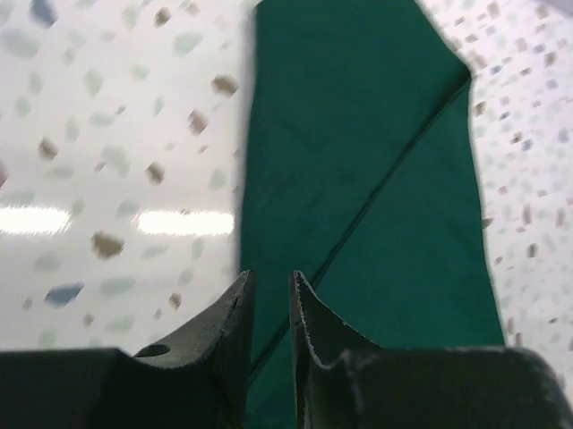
Q1. What distance is the pack at 358,134 from the camera at? Roughly is fine. Use a full sentence.
A1. The distance between the lens and the pack at 358,134 is 32 cm.

Q2. Who is nearer to the camera, the surface at 183,63 or the surface at 63,307? Use a full sentence.
A2. Out of the surface at 183,63 and the surface at 63,307, closest to the camera is the surface at 63,307.

Q3. how about the surface at 418,131, is it farther than 16 cm from the camera
A3. Yes

Q4. What's the as-the-crow-flies distance from the surface at 222,186 to the pack at 358,134? Roughly is fine. Use a full sentence.
A4. Measured point to point, the surface at 222,186 and the pack at 358,134 are 14 cm apart.

Q5. Is the gap between the camera and the surface at 230,358 smaller than 10 cm?
A5. Yes

